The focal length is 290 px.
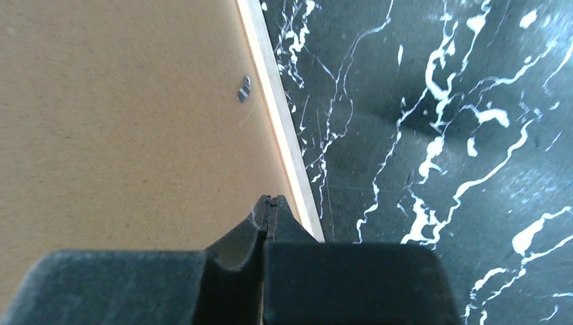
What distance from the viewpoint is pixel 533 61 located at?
0.143 m

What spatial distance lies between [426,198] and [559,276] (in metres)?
0.084

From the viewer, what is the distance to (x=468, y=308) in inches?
8.39

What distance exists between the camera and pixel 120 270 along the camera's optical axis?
0.104ft

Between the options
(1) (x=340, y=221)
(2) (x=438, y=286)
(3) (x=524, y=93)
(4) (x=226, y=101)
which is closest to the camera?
(2) (x=438, y=286)

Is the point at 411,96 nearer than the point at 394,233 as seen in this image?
Yes

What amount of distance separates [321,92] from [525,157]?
0.127 metres

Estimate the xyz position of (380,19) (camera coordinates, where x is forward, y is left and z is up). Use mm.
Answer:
(172, -55, 86)

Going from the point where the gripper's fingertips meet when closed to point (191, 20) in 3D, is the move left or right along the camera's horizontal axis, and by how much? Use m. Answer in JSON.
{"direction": "left", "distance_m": 0.051}

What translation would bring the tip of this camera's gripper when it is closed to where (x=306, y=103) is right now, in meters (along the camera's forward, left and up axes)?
(0.071, -0.022, 0.064)

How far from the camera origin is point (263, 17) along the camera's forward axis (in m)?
0.211

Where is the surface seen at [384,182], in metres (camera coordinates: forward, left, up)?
(0.211, -0.070, -0.012)

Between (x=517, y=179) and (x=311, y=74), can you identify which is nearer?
(x=517, y=179)

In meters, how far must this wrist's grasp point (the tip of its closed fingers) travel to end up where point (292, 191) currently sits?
0.100

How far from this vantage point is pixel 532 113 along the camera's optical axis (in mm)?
151

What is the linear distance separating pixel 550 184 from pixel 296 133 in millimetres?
161

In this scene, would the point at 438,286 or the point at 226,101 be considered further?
the point at 226,101

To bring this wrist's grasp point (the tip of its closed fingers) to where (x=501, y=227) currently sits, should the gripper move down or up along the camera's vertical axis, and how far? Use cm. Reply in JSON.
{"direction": "down", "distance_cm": 2.1}

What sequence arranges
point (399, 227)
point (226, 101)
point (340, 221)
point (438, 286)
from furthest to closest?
1. point (340, 221)
2. point (399, 227)
3. point (226, 101)
4. point (438, 286)

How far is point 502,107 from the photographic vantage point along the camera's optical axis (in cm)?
15.7

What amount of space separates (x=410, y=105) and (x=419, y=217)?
0.259 ft

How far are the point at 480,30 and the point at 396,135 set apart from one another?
2.83 inches

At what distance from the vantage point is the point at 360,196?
22.6 centimetres

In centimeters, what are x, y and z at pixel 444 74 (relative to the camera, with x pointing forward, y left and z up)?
(16.5, -8.9, 5.2)

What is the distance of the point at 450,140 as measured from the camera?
177mm

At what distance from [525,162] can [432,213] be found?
62 mm

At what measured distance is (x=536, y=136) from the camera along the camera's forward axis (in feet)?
0.504
